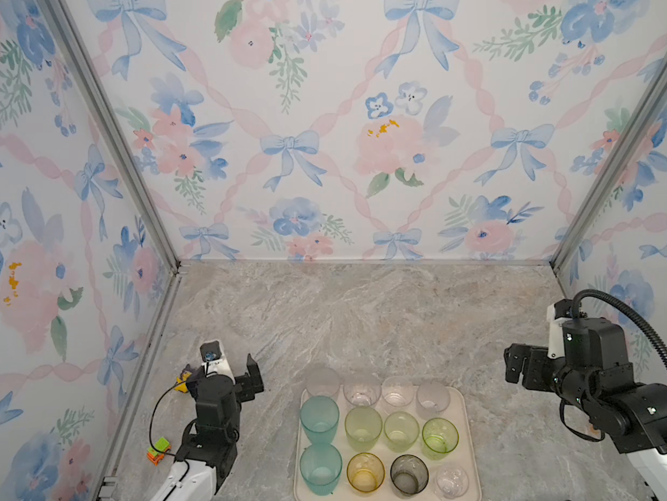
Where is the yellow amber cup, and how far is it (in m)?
(366, 472), 0.840 m
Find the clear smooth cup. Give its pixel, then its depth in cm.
(365, 389), 90.9 cm
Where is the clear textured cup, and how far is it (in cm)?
(325, 383), 94.7 cm
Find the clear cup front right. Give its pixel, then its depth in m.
(461, 365), 1.021 m
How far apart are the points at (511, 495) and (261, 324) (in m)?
0.713
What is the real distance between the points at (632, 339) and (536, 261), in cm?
40.7
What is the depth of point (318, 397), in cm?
83.7
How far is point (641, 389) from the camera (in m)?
0.480
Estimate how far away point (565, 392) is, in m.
0.568
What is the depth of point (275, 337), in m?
1.072
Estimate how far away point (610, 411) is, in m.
0.468
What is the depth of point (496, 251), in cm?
127.0
